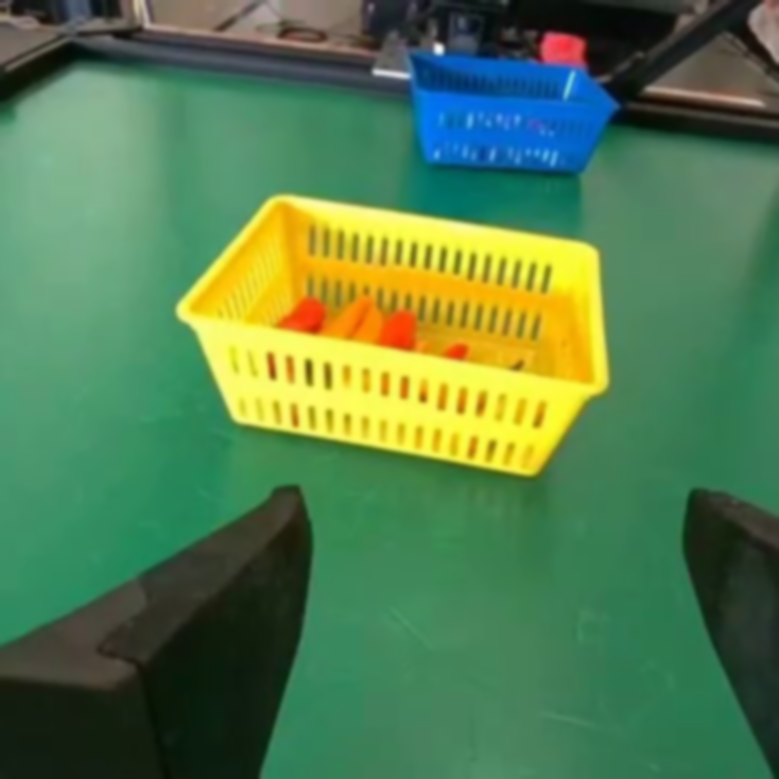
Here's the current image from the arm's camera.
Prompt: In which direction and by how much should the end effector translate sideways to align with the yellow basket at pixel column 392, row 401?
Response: Left by 2.8 cm.

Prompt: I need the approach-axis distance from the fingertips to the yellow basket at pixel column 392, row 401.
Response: 15.0 cm.

